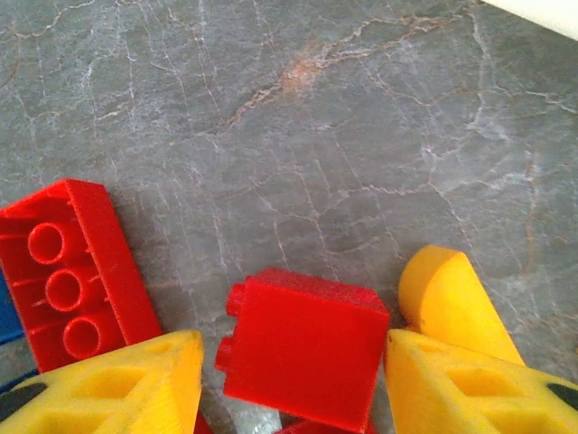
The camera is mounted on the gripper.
Q1. Let me know the depth of the point at (65, 188).
A1. Roughly 11.0 cm.

Q2. What is the depth value of the orange rounded brick located at (447, 299)?
A2. That's 8.7 cm.

Q3. Estimate depth: the red brick located at (302, 347).
A3. The red brick located at (302, 347) sits about 9.1 cm away.

Q4. I'd like to know the distance between the point at (32, 127) and the orange rounded brick located at (447, 299).
A4. It's about 15.8 cm.

